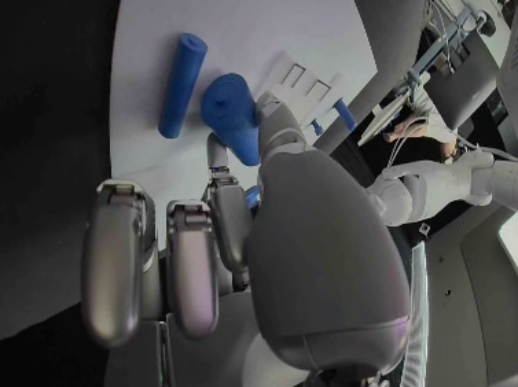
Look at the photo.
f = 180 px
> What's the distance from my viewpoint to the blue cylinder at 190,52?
About 7.2 centimeters.
